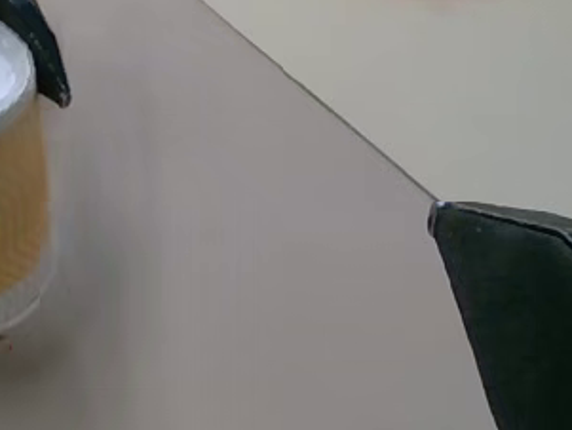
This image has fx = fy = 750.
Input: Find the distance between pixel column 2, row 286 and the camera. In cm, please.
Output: About 22.6 cm.
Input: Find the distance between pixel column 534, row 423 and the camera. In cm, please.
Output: About 8.7 cm.
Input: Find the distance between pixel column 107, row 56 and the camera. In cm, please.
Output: About 40.3 cm.
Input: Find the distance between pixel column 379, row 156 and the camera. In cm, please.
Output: About 39.2 cm.
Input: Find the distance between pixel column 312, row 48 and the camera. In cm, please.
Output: About 44.5 cm.
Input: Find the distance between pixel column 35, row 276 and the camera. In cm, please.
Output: About 23.9 cm.
